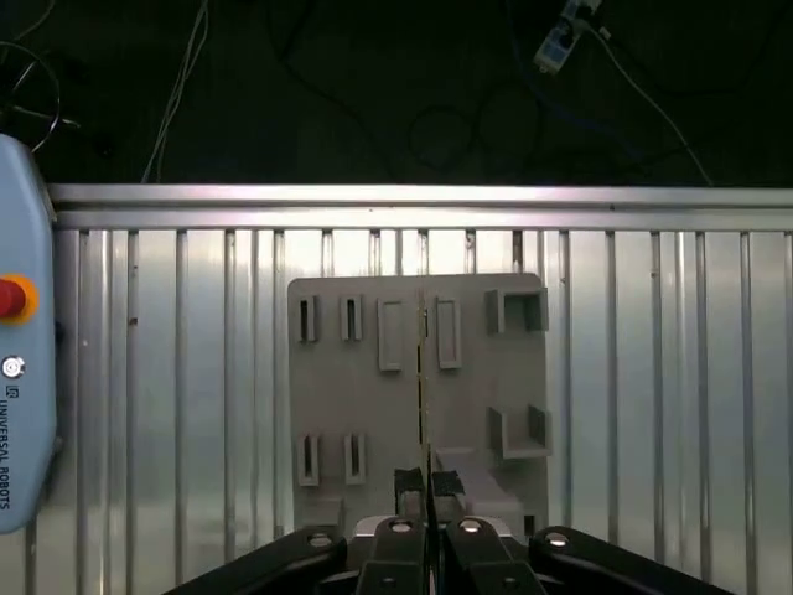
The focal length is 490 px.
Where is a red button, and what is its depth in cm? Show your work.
Position in the image: (13, 294)
Opposite edges: (13, 282), (13, 316)
Span in pixels = 316 - 282 = 34 px
Real span ≈ 2.5 cm
Depth = focal length × real span / span in pixels = 490 × 2.5 / 34 = 36.0 cm
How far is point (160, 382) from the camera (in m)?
0.40
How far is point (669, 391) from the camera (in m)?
0.41
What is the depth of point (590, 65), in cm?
128.1
